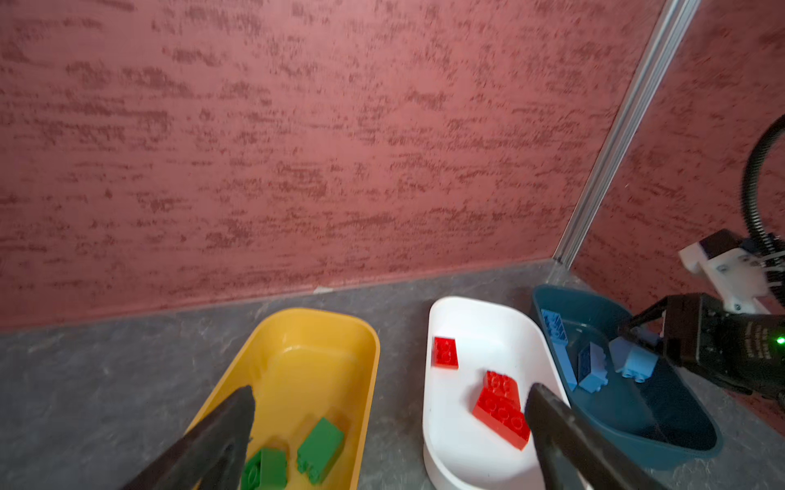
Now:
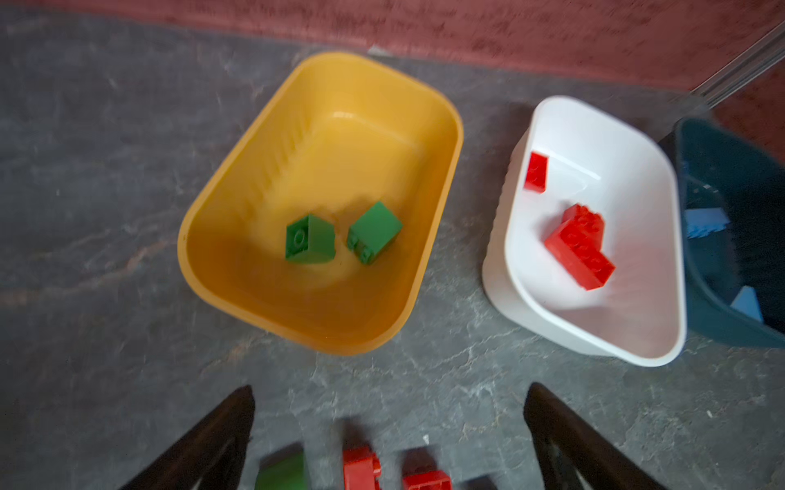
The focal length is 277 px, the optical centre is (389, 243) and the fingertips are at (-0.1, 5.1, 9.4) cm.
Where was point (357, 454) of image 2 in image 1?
out of view
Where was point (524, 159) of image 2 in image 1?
[427, 351]
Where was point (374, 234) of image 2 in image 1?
[319, 452]
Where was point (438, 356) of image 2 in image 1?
out of view
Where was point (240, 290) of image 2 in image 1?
out of view
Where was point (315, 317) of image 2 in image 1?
out of view
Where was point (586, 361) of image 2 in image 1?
out of view
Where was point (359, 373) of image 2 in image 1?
out of view
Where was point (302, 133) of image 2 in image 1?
[260, 372]
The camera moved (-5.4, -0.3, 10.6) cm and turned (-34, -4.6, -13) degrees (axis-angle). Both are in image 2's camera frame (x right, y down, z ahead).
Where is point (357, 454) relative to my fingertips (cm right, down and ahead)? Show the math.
Match in image 1: out of view, so can't triangulate
Depth by eye ≈ 19.5 cm
Right of the camera ≈ -2.3 cm
Down from the camera ≈ 14.0 cm
From the fingertips = (right, down, depth) − fingertips = (-2.3, 14.0, 19.5) − (-0.1, 5.1, 9.4) = (-2.2, 8.9, 10.1) cm
Between the fingers? no
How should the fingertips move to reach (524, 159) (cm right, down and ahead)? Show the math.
Match in image 1: (427, 351)
Lens distortion: small
Corrected for the turn = (427, 351) rotated by (34, 4.6, 13) degrees = (442, 190)
Shift in x = 442 − 524 = -82 px
Pixels from centre = 442 − 389 = 53 px
Depth = (focal length × move right − pixels from centre × move ahead) / shift = (277 × (-5.4) − 53 × 10.6) / (-82) = (-1495.8 − 561.8) / (-82) = -2057.6 / (-82) = 25.1 cm
Right of the camera ≈ 12.3 cm
Down from the camera ≈ -7.2 cm
From the fingertips = (right, down, depth) − fingertips = (12.3, -7.2, 25.1) − (-0.1, 5.1, 9.4) = (12.4, -12.3, 15.7) cm
Between the fingers? no
